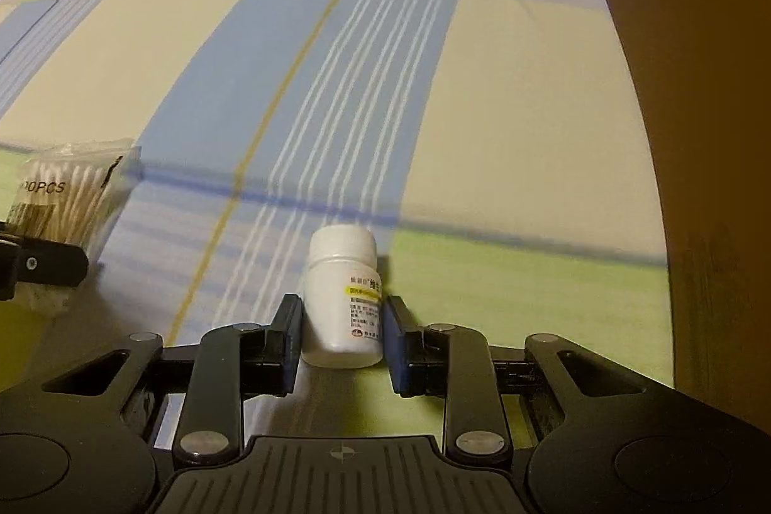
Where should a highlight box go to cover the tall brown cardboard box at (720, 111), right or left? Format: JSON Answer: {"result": "right"}
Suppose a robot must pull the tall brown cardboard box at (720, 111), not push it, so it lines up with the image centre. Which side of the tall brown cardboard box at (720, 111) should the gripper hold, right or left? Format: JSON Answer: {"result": "left"}
